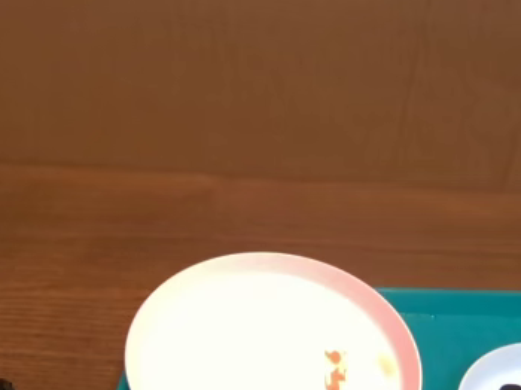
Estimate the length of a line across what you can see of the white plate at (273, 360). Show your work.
Real size ≈ 18.3 cm
Edge pixels: (125, 367), (422, 367)
Apparent size = 422 - 125 = 297 px
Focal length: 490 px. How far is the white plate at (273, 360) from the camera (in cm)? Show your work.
Distance from the camera = focal length * real size / apparent size = 490 * 18.3 / 297 = 30.2 cm
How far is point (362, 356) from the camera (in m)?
0.327
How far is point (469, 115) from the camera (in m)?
0.582
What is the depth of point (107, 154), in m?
0.611
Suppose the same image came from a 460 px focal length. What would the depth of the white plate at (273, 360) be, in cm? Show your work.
Distance from the camera = focal length * real size / apparent size = 460 * 18.3 / 297 = 28.3 cm
